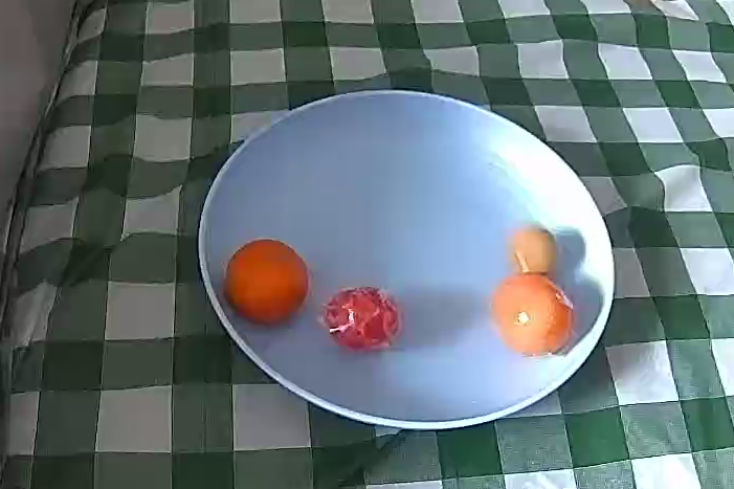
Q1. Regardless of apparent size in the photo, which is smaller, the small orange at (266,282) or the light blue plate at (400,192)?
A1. small orange

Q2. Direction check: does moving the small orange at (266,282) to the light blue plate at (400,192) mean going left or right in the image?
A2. right

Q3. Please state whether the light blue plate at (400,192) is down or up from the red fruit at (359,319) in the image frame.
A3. up

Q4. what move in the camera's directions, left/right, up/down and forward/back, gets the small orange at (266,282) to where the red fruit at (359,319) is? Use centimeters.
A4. right by 3.9, down by 1.6, back by 0.8

